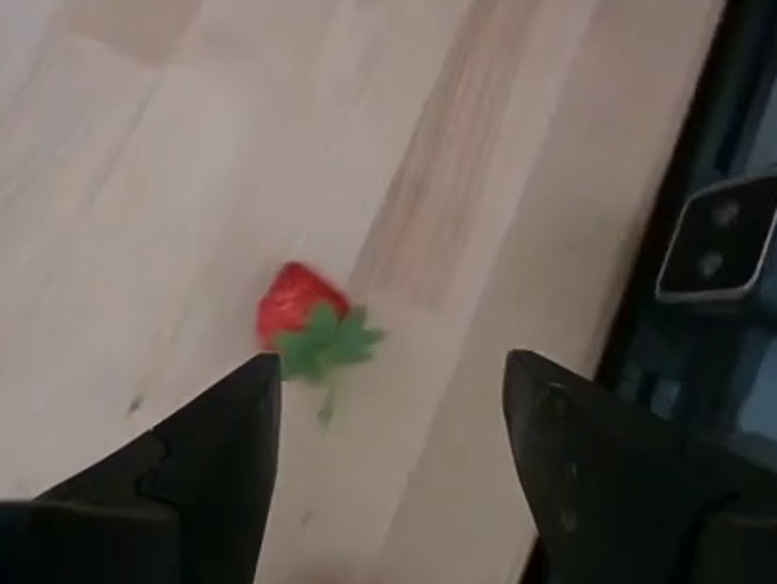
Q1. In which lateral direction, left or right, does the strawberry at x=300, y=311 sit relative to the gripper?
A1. left

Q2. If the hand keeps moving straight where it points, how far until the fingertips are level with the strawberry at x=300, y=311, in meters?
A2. approx. 0.065 meters

